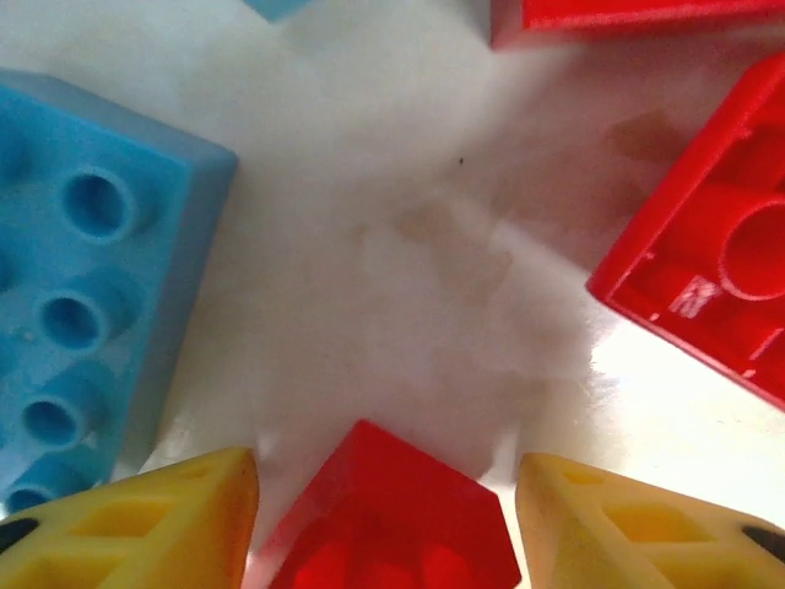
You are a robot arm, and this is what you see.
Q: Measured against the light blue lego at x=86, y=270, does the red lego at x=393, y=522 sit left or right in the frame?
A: right
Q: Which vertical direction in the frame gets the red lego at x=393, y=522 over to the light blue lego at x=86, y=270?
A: up
